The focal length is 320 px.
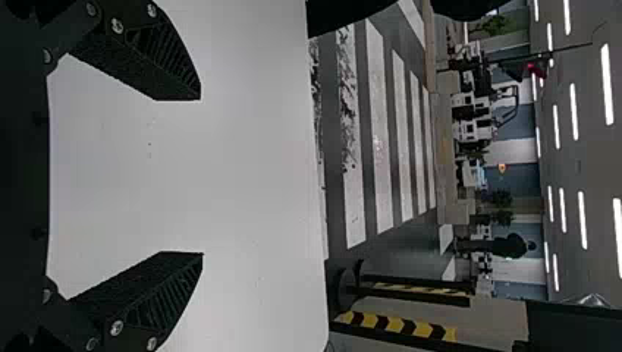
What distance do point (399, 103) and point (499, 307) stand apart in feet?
8.887

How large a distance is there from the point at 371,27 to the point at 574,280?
863.7cm

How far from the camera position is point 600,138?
549.5cm

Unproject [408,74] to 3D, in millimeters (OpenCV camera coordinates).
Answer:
(1399, -1523, 4807)

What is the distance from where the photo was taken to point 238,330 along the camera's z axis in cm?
47.0

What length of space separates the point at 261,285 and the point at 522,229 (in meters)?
15.125

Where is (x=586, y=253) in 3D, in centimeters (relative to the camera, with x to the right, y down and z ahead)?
(588.0, 171.0, 687.6)

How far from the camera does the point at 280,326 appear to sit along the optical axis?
21.84 inches

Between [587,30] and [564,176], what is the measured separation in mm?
4257

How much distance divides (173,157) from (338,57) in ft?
8.114

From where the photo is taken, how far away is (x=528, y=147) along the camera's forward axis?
13.128m

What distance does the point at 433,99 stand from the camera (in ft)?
21.229

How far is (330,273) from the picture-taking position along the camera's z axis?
7.632ft

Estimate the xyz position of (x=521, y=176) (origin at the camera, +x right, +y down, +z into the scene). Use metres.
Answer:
(8.550, 0.088, 13.163)

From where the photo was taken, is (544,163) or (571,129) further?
(544,163)

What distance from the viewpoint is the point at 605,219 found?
5.538m

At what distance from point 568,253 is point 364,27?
914.4 cm

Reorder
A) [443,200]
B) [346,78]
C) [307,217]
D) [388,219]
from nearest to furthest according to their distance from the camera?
1. [307,217]
2. [346,78]
3. [388,219]
4. [443,200]

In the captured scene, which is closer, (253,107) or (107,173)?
(107,173)

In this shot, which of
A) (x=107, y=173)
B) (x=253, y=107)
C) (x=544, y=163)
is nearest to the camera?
(x=107, y=173)

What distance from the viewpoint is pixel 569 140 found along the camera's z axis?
764.5cm

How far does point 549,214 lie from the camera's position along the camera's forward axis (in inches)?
445.27

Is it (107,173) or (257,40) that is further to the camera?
(257,40)
